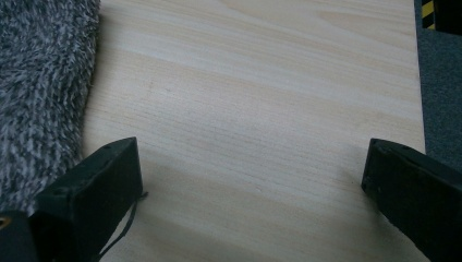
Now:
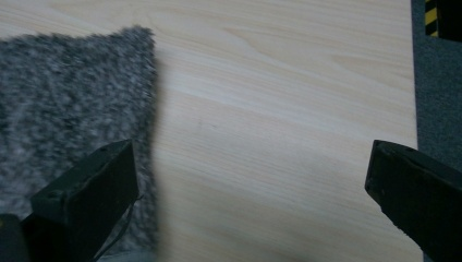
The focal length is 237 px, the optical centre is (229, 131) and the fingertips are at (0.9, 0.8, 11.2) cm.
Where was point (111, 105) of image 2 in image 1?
[31, 60]
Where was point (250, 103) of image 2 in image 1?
[215, 63]
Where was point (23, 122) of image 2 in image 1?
out of view
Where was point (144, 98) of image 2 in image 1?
[74, 52]
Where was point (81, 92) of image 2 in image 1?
out of view
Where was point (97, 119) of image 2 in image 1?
[9, 76]
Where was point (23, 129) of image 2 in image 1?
out of view
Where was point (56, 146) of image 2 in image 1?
out of view
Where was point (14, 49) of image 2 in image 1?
out of view
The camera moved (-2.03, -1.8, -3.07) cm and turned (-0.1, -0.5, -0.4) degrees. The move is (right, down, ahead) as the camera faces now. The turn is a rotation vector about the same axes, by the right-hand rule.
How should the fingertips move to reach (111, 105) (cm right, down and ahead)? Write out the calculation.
Match in image 1: (31, 60)
Lens distortion: small
Without the rotation = (31, 60) rotated by (0.1, 0.5, 0.4) degrees = (35, 59)
Disparity in x = 35 - 111 = -76 px
Pixels from centre = 35 - 229 = -194 px
Depth = (focal length * move right - pixels from centre * move ahead) / disparity = (237 * (-2.03) - (-194) * (-3.07)) / (-76) = (-481.11 - 595.58) / (-76) = -1076.69 / (-76) = 14.2 cm
Right of the camera = (x - centre x) * depth / focal length = (111 - 229) * 14.2 / 237 = -7.1 cm
Down from the camera = (y - centre y) * depth / focal length = (105 - 131) * 14.2 / 237 = -1.6 cm
Offset = (right, down, depth) - fingertips = (-7.1, -1.6, 14.2) - (0.9, 0.8, 11.2) = (-8.0, -2.4, 3.0) cm
Between the fingers? no
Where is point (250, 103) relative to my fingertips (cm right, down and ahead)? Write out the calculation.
Match in image 1: (215, 63)
Lens distortion: small
Without the rotation = (215, 63) rotated by (0.1, 0.5, 0.4) degrees = (218, 62)
Disparity in y = 62 - 103 = -41 px
Pixels from centre = 62 - 131 = -69 px
Depth = (focal length * move down - pixels from centre * move ahead) / disparity = (237 * (-1.8) - (-69) * (-3.07)) / (-41) = (-426.6 - 211.83) / (-41) = -638.43 / (-41) = 15.6 cm
Right of the camera = (x - centre x) * depth / focal length = (250 - 229) * 15.6 / 237 = 1.4 cm
Down from the camera = (y - centre y) * depth / focal length = (103 - 131) * 15.6 / 237 = -1.8 cm
Offset = (right, down, depth) - fingertips = (1.4, -1.8, 15.6) - (0.9, 0.8, 11.2) = (0.5, -2.6, 4.4) cm
Between the fingers? no
